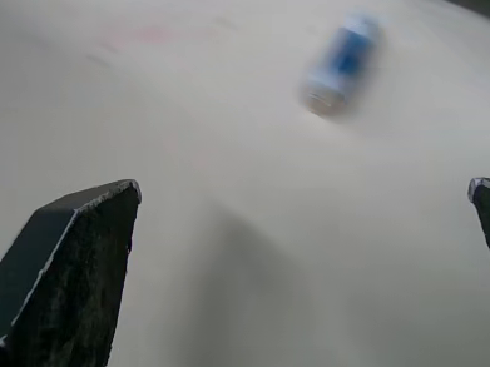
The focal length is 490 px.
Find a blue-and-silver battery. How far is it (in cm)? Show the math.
Position in the image: (331, 80)
Edges: (326, 56), (360, 75)
Span in pixels = √((360 − 326)² + (75 − 56)²) = 39 px
Actual span ≈ 1.4 cm
Depth = focal length × actual span / span in pixels = 490 × 1.4 / 39 = 17.6 cm
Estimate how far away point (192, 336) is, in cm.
11.7
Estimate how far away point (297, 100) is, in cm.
17.5
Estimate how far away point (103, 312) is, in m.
0.08
